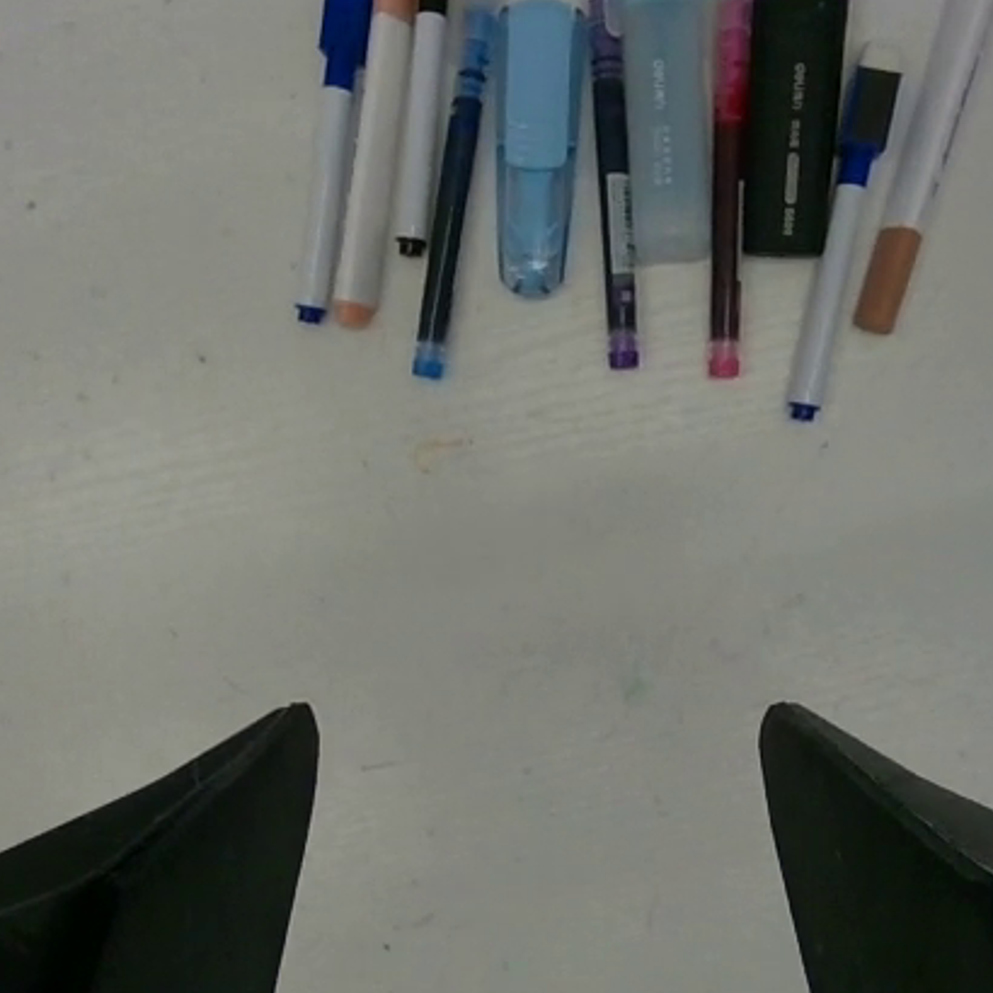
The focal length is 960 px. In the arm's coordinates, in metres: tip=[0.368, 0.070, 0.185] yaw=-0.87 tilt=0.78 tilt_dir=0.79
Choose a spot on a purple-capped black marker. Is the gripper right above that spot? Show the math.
Purple-capped black marker: at (788, 95)
Going straight down, the gripper lands at: (587, 576)
Gap right in the image: about 0.059 m
Gap up in the image: about 0.144 m
Image right, in the arm's axes = (cos(yaw), sin(yaw)) = (cos(-0.87), sin(-0.87)) = (0.645, -0.764)
Image up, in the arm's axes = (-sin(yaw), cos(yaw)) = (0.764, 0.645)
Move = gap right * image right + gap up * image up = 0.059 * (0.645, -0.764) + 0.144 * (0.764, 0.645) = (0.148, 0.048) m
Target = tip + move = (0.368, 0.070) + (0.148, 0.048) = (0.516, 0.118) m
Length of the move = sqrt(0.148^2 + 0.048^2) = 0.156 m
Lined up (within 0.02 m)? 0.156 >= 0.02, so no
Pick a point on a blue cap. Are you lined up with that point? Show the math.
Blue cap: at (541, 27)
Going straight down, the gripper lands at: (587, 576)
Gap right in the image: about -0.014 m
Gap up in the image: about 0.163 m
Image right, in the arm's axes = (cos(yaw), sin(yaw)) = (cos(-0.87), sin(-0.87)) = (0.645, -0.764)
Image up, in the arm's axes = (-sin(yaw), cos(yaw)) = (0.764, 0.645)
Move = gap right * image right + gap up * image up = -0.014 * (0.645, -0.764) + 0.163 * (0.764, 0.645) = (0.116, 0.116) m
Target = tip + move = (0.368, 0.070) + (0.116, 0.116) = (0.484, 0.186) m
Length of the move = sqrt(0.116^2 + 0.116^2) = 0.164 m
Lined up (within 0.02 m)? 0.164 >= 0.02, so no
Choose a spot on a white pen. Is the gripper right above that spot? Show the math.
White pen: at (875, 88)
Going straight down, the gripper lands at: (587, 576)
Gap right in the image: about 0.084 m
Gap up in the image: about 0.146 m
Image right, in the arm's axes = (cos(yaw), sin(yaw)) = (cos(-0.87), sin(-0.87)) = (0.645, -0.764)
Image up, in the arm's axes = (-sin(yaw), cos(yaw)) = (0.764, 0.645)
Move = gap right * image right + gap up * image up = 0.084 * (0.645, -0.764) + 0.146 * (0.764, 0.645) = (0.166, 0.030) m
Target = tip + move = (0.368, 0.070) + (0.166, 0.030) = (0.534, 0.100) m
Length of the move = sqrt(0.166^2 + 0.030^2) = 0.169 m
Lined up (within 0.02 m)? 0.169 >= 0.02, so no
